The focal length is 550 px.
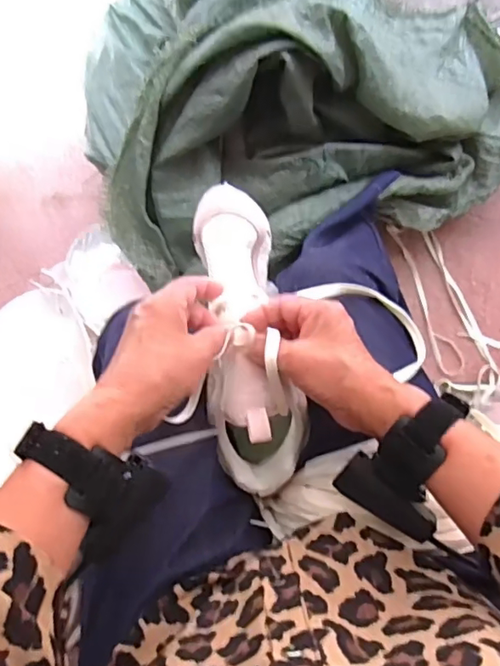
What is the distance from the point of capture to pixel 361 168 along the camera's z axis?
2.539 ft

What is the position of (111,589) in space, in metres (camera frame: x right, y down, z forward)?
(-0.101, 0.188, 0.399)

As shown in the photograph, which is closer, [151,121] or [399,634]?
[399,634]

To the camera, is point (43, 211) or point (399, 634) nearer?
point (399, 634)

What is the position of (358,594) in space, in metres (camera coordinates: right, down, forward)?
(0.067, 0.162, 0.338)

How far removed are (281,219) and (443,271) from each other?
0.34 m

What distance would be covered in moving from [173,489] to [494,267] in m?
0.71

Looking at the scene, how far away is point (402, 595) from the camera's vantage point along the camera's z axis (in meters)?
0.34

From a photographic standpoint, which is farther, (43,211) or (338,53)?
(43,211)

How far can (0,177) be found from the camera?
0.98 meters

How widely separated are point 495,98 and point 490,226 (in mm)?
218

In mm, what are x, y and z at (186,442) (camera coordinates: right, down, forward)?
(-51, 88, 438)

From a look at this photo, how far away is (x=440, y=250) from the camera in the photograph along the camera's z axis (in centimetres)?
90.8

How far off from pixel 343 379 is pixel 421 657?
15.9 centimetres

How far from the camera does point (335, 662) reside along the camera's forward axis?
26.7cm

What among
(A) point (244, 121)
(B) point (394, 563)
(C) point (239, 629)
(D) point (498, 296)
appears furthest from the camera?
(D) point (498, 296)

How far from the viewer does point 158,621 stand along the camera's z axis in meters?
0.39

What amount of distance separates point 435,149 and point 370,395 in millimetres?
598

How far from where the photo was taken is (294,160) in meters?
0.75

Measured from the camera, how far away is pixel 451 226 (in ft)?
3.00

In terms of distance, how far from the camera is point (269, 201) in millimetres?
767

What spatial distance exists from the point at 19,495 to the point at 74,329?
361 millimetres

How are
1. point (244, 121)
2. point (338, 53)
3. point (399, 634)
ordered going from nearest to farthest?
point (399, 634) → point (338, 53) → point (244, 121)
